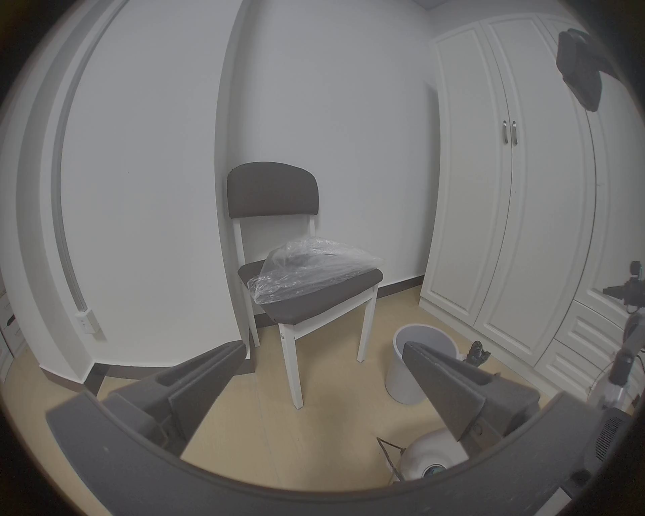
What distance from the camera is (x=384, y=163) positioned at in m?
0.884

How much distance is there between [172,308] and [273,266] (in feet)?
1.224

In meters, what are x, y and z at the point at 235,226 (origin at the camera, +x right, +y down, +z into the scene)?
(-0.306, -0.112, 0.571)

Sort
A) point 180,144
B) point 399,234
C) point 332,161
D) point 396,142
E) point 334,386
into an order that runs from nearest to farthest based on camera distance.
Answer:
point 180,144 < point 334,386 < point 332,161 < point 396,142 < point 399,234

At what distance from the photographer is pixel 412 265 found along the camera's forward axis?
1256mm

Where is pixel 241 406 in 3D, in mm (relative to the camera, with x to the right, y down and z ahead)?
(-292, 531, 469)

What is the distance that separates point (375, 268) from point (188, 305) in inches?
24.58

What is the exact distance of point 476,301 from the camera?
69.4cm

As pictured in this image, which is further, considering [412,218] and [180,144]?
[412,218]

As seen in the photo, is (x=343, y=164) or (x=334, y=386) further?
(x=343, y=164)

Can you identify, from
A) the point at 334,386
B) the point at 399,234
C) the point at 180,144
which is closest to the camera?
the point at 180,144

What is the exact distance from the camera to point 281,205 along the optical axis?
64.5cm

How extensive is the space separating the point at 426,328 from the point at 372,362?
287 millimetres

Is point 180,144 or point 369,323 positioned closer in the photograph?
point 180,144

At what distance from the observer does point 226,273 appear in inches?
19.50

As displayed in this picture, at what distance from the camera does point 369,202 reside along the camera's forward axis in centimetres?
92.8

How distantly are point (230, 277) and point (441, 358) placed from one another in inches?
23.61

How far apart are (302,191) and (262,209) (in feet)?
0.609

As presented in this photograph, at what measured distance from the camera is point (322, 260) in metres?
0.548

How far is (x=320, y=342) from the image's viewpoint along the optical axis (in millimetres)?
806

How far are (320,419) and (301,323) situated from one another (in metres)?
0.401

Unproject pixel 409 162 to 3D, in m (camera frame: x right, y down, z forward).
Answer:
(0.550, -0.610, 0.946)

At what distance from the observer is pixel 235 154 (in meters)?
0.605
